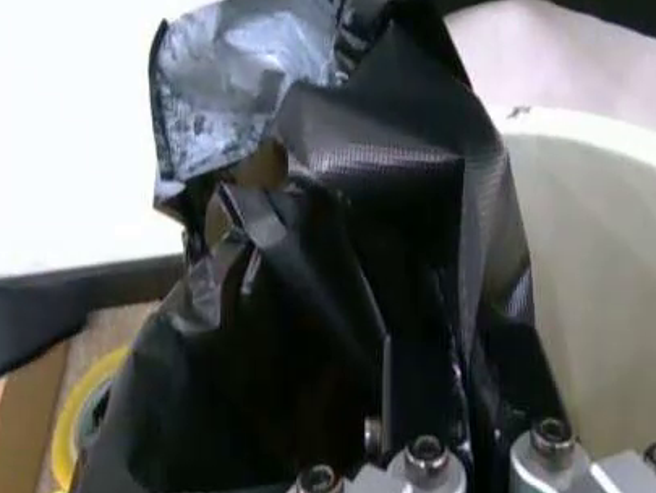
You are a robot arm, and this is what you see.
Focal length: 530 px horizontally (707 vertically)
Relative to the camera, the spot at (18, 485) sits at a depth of 54 centimetres.
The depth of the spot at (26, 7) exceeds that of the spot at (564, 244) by 20 centimetres.
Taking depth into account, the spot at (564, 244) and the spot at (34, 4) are 41 centimetres apart.
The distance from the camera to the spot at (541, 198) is 24 centimetres.
